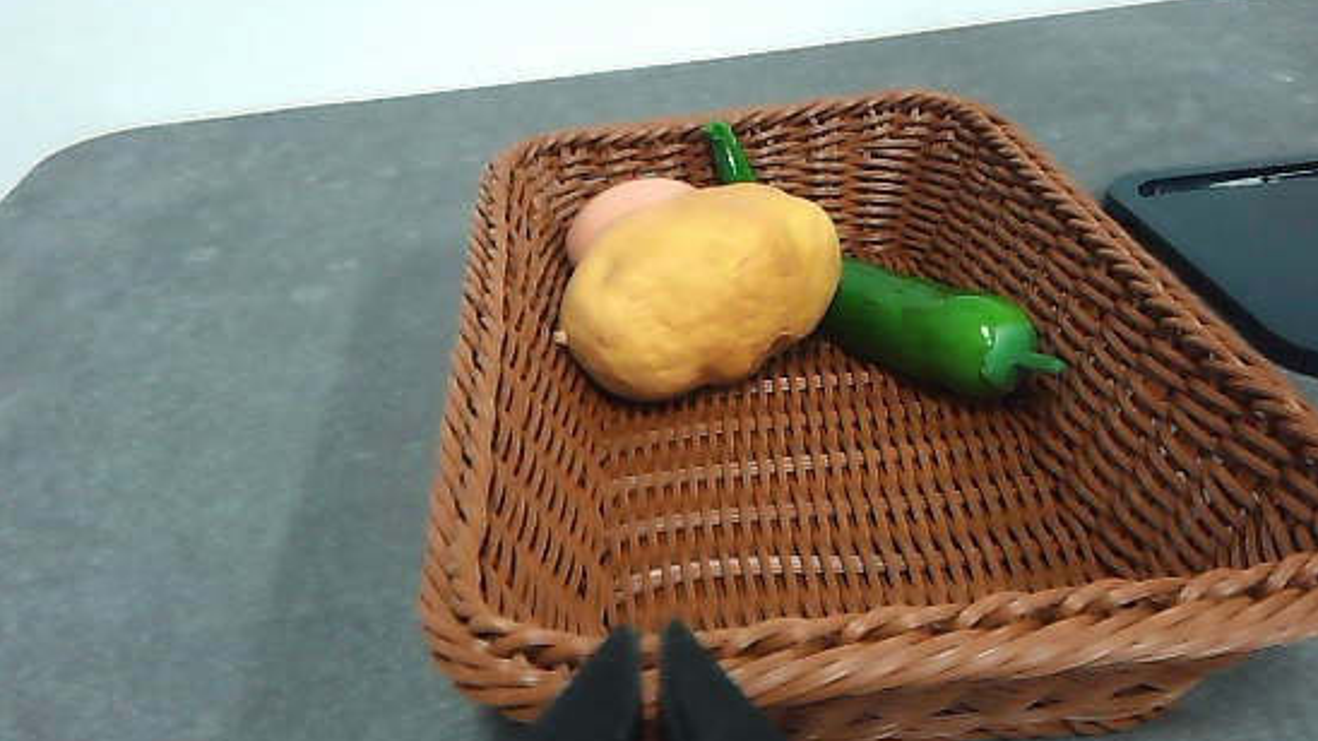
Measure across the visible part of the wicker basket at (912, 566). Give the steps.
True size ≈ 19.2 cm
Edge pixels: (442, 453), (1293, 390)
Size in pixels = √((1293 − 442)² + (453 − 390)²) = 853 px
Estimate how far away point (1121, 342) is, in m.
0.29
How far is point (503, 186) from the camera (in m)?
0.39
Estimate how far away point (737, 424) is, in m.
0.35
